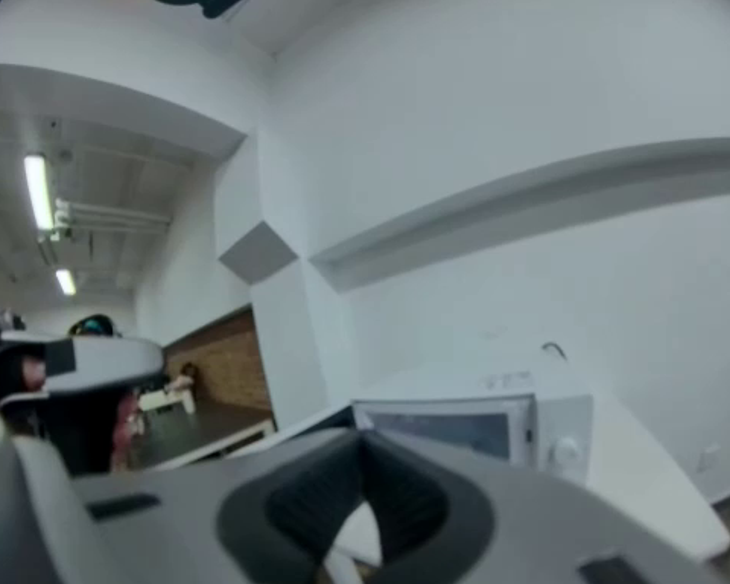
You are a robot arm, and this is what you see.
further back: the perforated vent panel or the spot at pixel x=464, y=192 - not in the image
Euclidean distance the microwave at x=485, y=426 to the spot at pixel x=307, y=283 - 29.8 inches
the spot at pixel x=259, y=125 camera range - 35.3 inches
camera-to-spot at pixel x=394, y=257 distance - 35.0 inches
